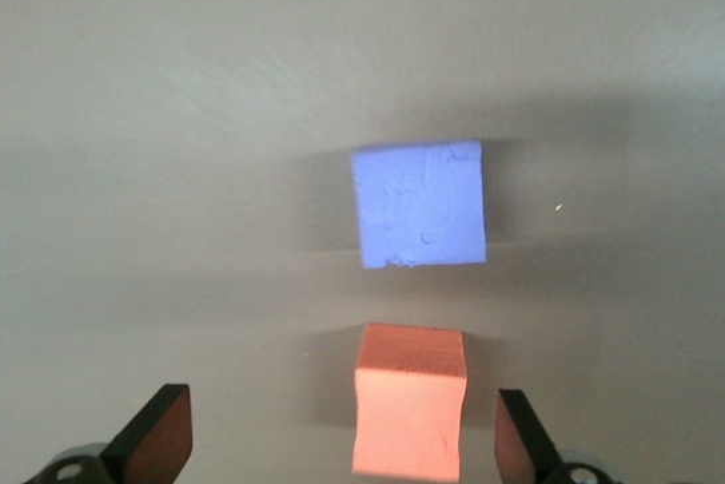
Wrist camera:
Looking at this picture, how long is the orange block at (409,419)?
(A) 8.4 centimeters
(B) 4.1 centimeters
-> A
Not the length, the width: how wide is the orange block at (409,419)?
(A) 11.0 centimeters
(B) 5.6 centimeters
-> B
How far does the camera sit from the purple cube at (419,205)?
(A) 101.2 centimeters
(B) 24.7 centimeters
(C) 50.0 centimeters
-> B
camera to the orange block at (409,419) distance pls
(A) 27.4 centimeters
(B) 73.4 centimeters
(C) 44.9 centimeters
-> A
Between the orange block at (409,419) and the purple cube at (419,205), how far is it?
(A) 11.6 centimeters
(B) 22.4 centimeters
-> A
